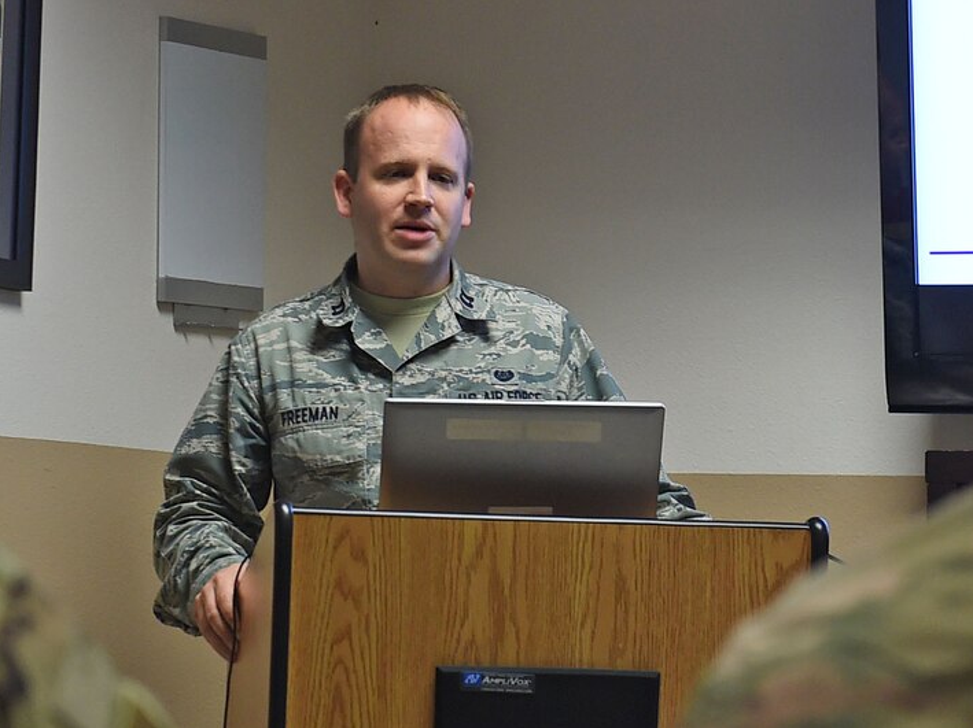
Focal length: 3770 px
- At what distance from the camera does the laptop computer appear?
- approximately 15.0 feet
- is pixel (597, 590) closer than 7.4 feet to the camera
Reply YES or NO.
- NO
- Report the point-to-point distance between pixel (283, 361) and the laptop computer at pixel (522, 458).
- approximately 2.8 feet
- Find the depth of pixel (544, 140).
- approximately 20.4 feet
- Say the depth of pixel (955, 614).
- approximately 8.9 feet
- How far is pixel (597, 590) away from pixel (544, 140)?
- approximately 6.2 feet
